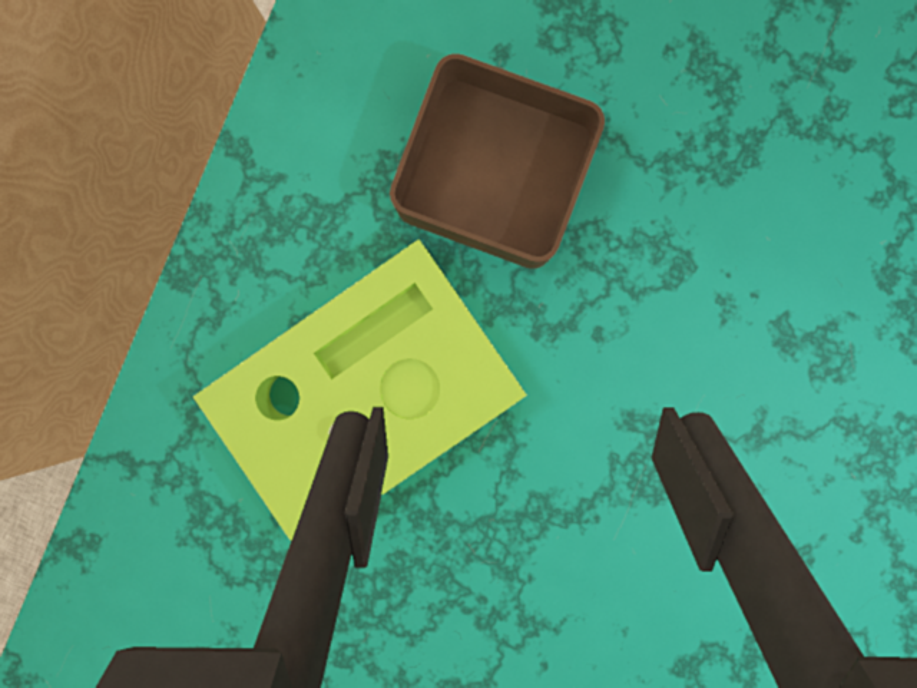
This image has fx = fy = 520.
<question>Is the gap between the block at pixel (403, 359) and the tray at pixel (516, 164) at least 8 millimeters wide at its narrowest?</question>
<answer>yep</answer>
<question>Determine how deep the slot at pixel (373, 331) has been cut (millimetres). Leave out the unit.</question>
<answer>12</answer>
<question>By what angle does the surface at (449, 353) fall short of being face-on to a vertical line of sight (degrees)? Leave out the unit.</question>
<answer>0</answer>
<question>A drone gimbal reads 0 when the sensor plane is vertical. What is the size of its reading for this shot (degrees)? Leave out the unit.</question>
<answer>89</answer>
